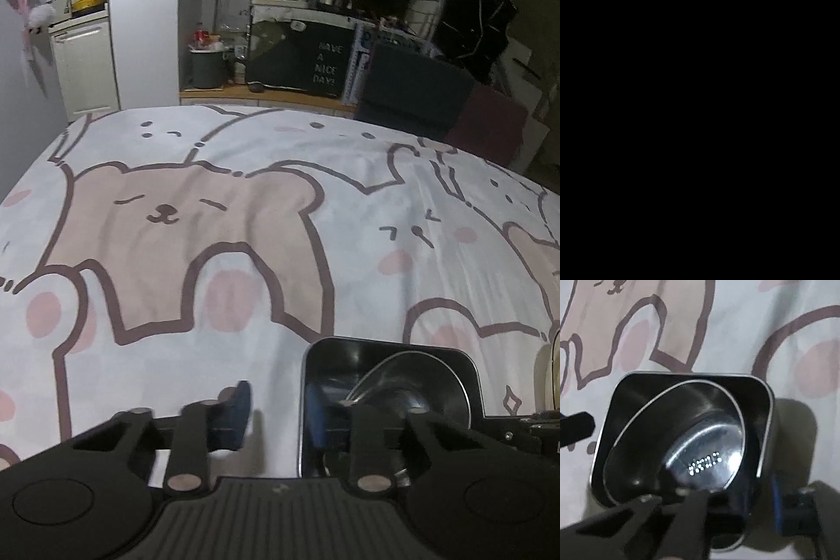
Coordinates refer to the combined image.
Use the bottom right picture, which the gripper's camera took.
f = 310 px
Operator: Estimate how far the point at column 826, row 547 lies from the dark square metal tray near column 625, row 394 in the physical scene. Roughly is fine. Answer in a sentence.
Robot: The point at column 826, row 547 lies at a distance from the dark square metal tray near column 625, row 394 of about 19 cm.
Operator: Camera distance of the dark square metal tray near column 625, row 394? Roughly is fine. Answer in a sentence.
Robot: The dark square metal tray near column 625, row 394 lies at roughly 22 cm from the camera.
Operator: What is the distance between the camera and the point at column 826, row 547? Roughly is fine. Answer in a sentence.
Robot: The point at column 826, row 547 is at a depth of 6 cm.
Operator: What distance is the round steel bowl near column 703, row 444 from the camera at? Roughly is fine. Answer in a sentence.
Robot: The round steel bowl near column 703, row 444 appears at a camera distance of 21 cm.
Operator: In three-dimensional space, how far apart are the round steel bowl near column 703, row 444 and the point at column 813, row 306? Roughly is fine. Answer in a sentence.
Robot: The segment joining the round steel bowl near column 703, row 444 and the point at column 813, row 306 has a length of 14 cm.
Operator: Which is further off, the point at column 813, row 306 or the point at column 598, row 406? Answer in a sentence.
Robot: Measured from the camera, the farther of the point at column 813, row 306 and the point at column 598, row 406 is the point at column 598, row 406.
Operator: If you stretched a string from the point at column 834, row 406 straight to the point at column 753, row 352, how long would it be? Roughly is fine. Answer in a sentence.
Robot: The distance from the point at column 834, row 406 to the point at column 753, row 352 is 8 cm.
